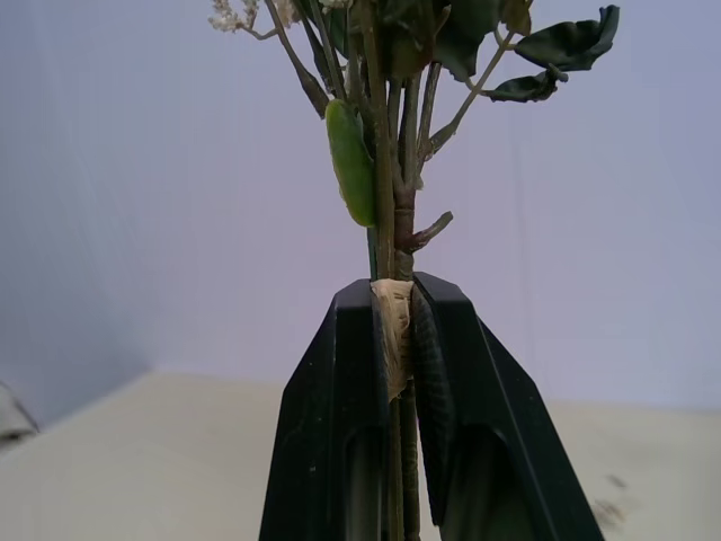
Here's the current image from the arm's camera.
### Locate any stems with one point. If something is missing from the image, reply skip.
<393, 327>

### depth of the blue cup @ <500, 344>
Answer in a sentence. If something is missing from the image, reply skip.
skip

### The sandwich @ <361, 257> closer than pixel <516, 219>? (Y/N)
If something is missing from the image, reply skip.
skip

